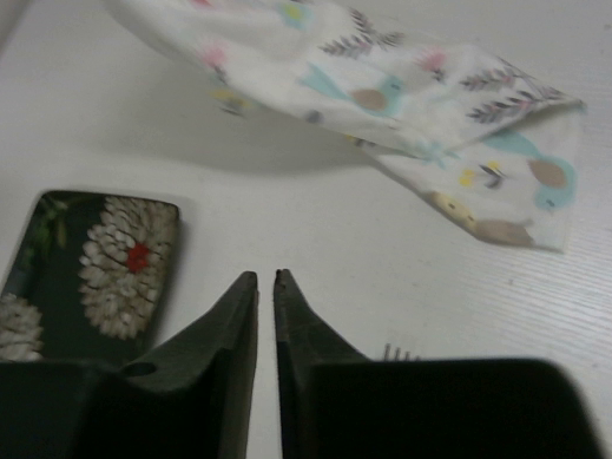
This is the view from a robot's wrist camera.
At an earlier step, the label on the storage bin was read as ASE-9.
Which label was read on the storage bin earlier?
The label read on the storage bin was ASE-9.
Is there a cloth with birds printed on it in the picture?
Yes, there is a cloth with birds printed on it.
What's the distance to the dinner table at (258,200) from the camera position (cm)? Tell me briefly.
Looks like 39.3 centimetres.
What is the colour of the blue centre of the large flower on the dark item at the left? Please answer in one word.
Red
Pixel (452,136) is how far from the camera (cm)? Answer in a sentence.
Its depth is about 34.7 centimetres.
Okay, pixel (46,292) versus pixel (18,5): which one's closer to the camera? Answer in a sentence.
Pixel (46,292) is in front.
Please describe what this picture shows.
A dark gripper is positioned above a white surface, on which there are a pale cloth with a printed pattern of birds and leaves, a dark floral-patterned item, and the partly visible tines of a fork.
